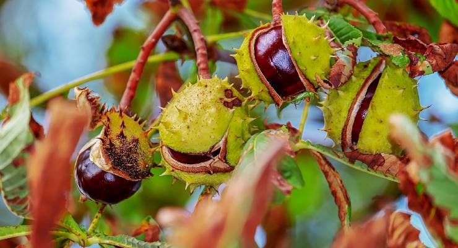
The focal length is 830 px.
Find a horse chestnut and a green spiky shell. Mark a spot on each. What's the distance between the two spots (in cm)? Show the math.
Horse chestnut: pixel (112, 154), depth ≈ 38.9 cm
Green spiky shell: pixel (203, 127), depth ≈ 37.2 cm
Offset in the image plane ≈ 4.5 cm
Depth offset = 38.9 − 37.2 = 1.7 cm
Distance = √(offset in the image plane² + depth offset²) = √(4.5² + 1.7²) = 4.8 cm
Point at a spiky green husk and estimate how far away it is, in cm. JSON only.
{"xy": [379, 106], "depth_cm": 37.6}
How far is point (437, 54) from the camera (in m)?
0.374
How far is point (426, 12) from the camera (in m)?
0.569
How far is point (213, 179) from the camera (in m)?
0.384
